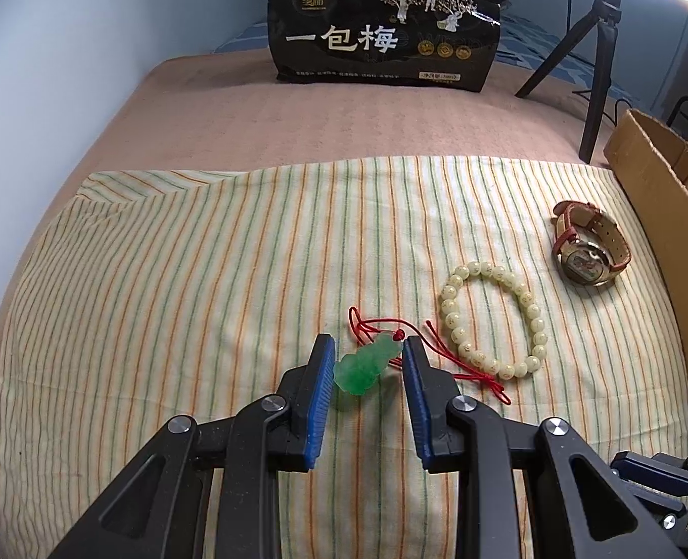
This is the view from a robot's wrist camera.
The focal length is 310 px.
Prompt: Can you see a black snack bag? Reply YES or NO.
Response: YES

Prompt: Find the green jade pendant. Give the pixel, then the depth in m. (Use 'can't see it' if it's out of view.)
Response: (365, 365), 0.12 m

Prompt: Give a pixel on a striped cloth, and its distance along the optical axis in m. (Use 'can't see it' if it's out of view.)
Response: (188, 275), 0.15 m

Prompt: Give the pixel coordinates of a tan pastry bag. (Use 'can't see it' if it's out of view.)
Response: can't see it

